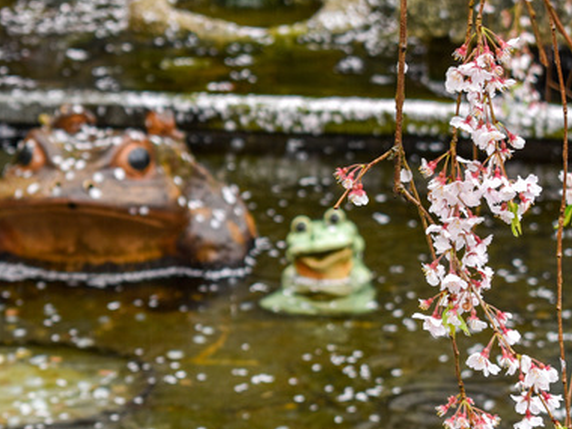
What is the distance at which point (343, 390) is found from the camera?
3419mm

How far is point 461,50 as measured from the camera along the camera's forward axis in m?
1.40

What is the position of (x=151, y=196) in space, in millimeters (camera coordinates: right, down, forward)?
(-413, -55, 4123)

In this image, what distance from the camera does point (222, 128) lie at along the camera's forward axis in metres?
5.38

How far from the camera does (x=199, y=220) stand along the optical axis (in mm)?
4197

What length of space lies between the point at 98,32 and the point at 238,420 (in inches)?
152

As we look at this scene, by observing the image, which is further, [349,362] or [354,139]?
[354,139]

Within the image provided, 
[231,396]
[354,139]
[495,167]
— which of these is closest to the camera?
[495,167]

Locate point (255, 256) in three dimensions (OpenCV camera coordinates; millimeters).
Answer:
(-99, 135, 4327)

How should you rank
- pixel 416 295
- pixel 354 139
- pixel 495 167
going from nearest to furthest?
pixel 495 167, pixel 416 295, pixel 354 139

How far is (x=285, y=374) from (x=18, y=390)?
69cm

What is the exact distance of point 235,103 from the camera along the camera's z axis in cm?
540

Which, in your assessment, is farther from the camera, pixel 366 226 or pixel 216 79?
pixel 216 79

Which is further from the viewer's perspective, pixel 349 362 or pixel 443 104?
pixel 443 104

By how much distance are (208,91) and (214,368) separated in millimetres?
2298

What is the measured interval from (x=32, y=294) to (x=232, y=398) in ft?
3.04

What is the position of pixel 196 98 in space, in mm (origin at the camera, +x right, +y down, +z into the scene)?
(-362, -469, 5436)

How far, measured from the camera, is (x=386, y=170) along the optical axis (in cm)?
517

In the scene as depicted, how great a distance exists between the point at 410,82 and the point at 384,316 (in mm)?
2236

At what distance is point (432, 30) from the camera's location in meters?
5.26

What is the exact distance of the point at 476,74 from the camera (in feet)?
4.47

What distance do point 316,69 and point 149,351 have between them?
2681 millimetres

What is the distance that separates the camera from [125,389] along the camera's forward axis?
3407mm
